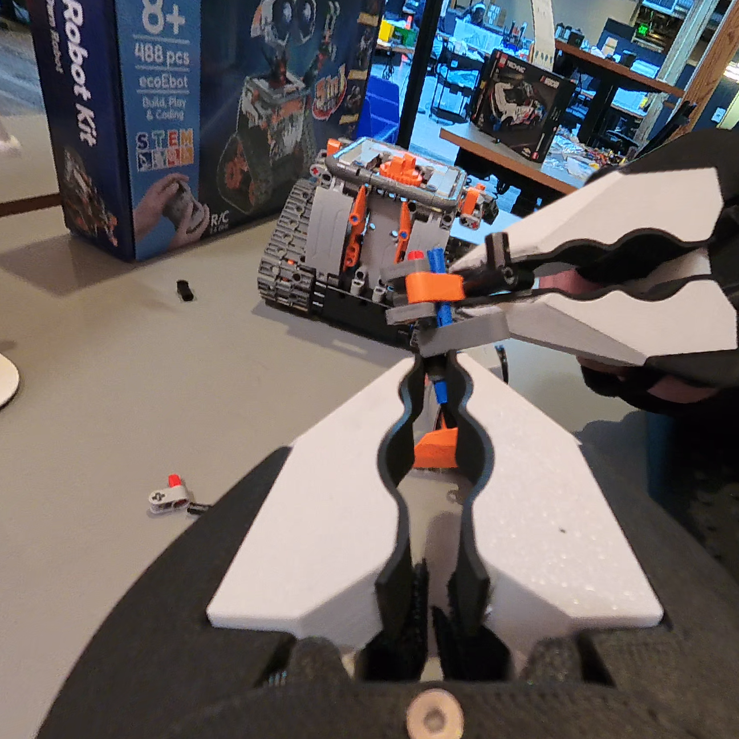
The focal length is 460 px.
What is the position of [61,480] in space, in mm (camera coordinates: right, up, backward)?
(-132, -51, -224)

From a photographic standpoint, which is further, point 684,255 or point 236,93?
point 236,93

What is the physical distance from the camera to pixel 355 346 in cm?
35.1

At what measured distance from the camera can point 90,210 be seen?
1.188ft

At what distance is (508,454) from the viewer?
0.09m

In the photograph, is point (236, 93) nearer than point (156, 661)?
No

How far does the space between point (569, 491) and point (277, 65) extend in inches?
16.99

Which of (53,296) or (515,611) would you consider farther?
(53,296)

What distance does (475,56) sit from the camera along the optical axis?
4.65m

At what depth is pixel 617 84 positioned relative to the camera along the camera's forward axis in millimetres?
2401

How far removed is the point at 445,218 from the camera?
302mm

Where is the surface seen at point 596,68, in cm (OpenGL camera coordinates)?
(119.2, 154.4, -233.9)

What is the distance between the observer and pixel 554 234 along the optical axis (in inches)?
5.26

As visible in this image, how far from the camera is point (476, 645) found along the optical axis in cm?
18.3

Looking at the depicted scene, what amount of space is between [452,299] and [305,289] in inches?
8.70

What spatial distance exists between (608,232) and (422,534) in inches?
6.51

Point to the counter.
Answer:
(86, 388)

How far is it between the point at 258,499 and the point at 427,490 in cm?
18.4
